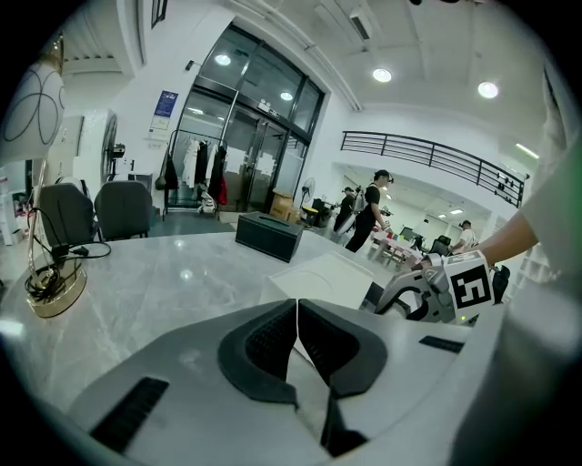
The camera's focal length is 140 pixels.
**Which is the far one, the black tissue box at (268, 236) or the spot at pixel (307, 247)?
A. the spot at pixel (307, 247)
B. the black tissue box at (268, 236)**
A. the spot at pixel (307, 247)

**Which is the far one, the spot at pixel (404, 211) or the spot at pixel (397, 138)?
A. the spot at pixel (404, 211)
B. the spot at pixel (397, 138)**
A. the spot at pixel (404, 211)

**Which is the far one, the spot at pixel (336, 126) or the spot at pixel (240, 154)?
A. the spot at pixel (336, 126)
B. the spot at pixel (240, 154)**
A. the spot at pixel (336, 126)

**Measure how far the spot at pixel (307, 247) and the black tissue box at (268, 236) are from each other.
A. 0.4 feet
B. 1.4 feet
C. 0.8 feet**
C. 0.8 feet

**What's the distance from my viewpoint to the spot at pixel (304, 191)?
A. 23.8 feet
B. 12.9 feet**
B. 12.9 feet

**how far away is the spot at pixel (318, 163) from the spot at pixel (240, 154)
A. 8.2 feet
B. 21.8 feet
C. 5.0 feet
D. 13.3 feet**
A. 8.2 feet

